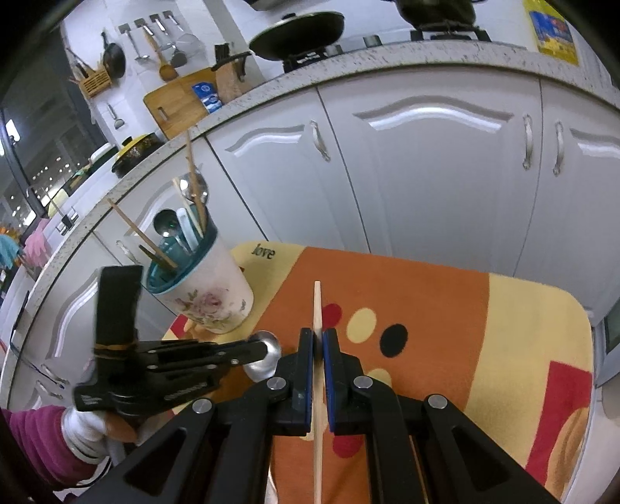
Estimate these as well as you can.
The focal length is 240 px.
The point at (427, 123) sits 34 centimetres from the camera.
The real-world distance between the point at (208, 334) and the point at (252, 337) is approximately 14 centimetres.
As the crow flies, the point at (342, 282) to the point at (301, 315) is 7 centimetres.
